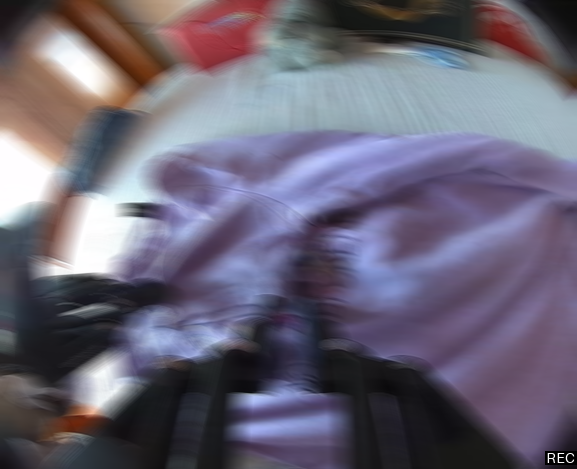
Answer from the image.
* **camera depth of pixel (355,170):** 14cm
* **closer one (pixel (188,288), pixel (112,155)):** pixel (188,288)
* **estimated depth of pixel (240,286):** 14cm
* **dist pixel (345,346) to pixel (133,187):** 36cm
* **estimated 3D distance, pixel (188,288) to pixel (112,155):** 49cm
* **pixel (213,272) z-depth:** 15cm
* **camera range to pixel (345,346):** 7cm
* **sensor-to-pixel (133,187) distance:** 28cm
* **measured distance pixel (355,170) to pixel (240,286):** 11cm
